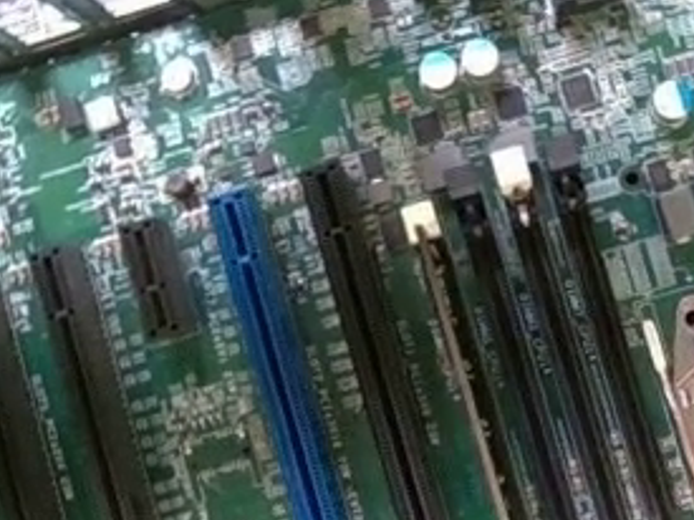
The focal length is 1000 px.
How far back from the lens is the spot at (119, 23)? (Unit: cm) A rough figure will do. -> 23cm
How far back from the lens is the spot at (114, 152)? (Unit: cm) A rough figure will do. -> 23cm
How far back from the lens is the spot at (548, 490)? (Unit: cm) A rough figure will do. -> 20cm
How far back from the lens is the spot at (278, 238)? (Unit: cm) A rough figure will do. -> 22cm
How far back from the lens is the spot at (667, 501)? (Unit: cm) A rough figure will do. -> 20cm
